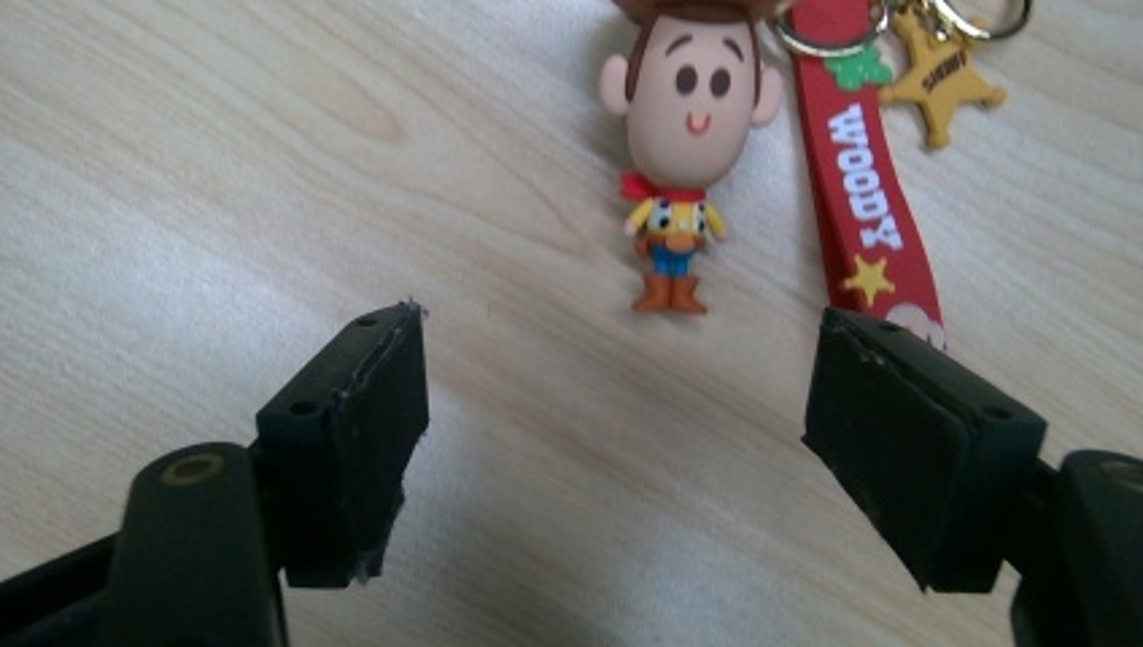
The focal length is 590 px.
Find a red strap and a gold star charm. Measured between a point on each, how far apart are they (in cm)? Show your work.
Red strap: at (880, 276), depth ≈ 12.2 cm
Gold star charm: at (942, 84), depth ≈ 12.9 cm
Gap across the image ≈ 4.7 cm
Depth gap = 12.9 − 12.2 = 0.7 cm
Distance = √(gap across the image² + depth gap²) = √(4.7² + 0.7²) = 4.8 cm
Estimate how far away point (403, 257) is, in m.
0.13
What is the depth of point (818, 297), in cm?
13.4
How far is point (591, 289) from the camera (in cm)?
13.2
